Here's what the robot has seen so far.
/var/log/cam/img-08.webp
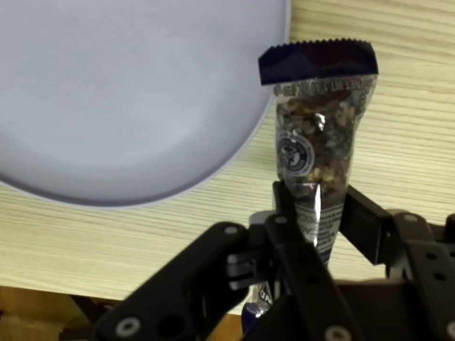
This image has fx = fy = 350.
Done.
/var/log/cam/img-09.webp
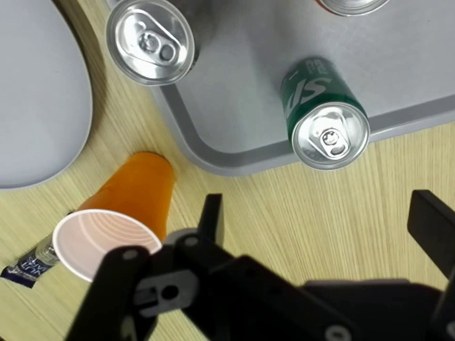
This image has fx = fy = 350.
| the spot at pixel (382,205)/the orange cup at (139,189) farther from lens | the spot at pixel (382,205) |
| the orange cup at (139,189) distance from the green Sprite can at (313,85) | 0.186m |
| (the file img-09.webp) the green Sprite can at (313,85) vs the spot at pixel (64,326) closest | the green Sprite can at (313,85) |
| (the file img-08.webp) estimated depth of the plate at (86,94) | 0.233m |
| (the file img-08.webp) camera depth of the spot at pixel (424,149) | 0.231m |
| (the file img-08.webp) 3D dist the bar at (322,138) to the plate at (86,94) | 0.167m |
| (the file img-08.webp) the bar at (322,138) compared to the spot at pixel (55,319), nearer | the bar at (322,138) |
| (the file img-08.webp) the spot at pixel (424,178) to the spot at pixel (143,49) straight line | 0.212m |
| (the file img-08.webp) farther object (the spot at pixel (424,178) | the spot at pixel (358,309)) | the spot at pixel (424,178) |
